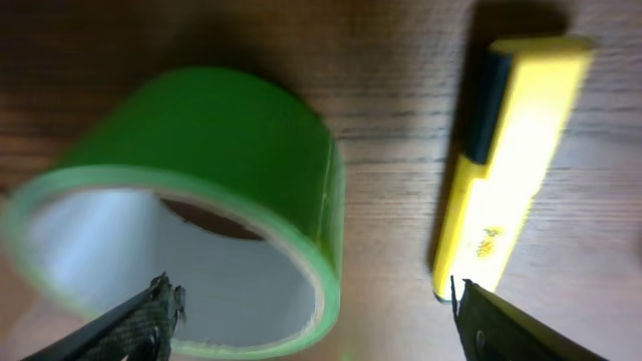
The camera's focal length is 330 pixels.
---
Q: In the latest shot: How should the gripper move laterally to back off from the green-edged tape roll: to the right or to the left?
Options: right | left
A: right
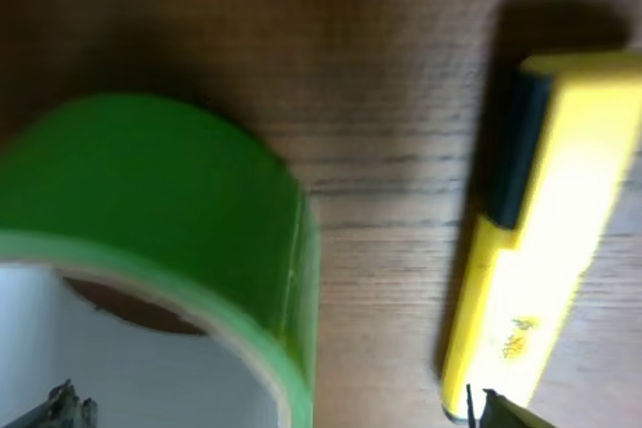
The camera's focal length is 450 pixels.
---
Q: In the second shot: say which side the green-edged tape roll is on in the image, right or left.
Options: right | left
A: left
